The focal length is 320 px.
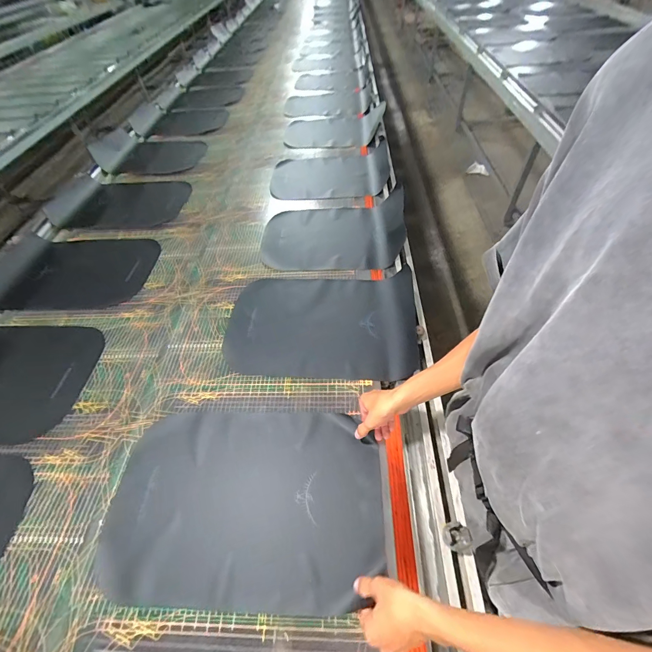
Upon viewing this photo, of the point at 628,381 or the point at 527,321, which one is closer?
the point at 628,381

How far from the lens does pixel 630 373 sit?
21.9 centimetres

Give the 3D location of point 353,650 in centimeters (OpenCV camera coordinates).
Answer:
(4.0, 47.2, 46.8)

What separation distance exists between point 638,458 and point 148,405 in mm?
805

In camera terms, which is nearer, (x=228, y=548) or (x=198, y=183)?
(x=228, y=548)

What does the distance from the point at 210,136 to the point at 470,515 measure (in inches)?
72.21

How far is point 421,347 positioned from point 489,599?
0.45 metres

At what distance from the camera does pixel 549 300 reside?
29.1cm

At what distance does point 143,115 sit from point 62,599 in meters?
2.14

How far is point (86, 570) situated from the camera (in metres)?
0.56

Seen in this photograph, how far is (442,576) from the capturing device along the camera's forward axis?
50.1 cm

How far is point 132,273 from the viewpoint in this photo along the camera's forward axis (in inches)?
40.36

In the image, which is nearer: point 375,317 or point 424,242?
point 375,317

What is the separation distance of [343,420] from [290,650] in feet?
1.16

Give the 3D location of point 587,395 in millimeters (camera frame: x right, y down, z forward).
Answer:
(205, 54, 251)

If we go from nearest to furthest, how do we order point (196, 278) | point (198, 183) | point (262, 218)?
point (196, 278)
point (262, 218)
point (198, 183)

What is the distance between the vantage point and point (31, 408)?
2.686 feet

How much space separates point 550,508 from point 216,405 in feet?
2.03

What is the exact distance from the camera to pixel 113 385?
0.77 m

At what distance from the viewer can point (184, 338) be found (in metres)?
0.84

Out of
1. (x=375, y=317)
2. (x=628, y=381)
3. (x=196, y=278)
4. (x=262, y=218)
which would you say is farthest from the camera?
(x=262, y=218)

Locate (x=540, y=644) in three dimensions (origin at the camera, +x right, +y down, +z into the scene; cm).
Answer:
(20.3, 30.2, 30.4)

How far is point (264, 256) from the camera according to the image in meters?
1.01
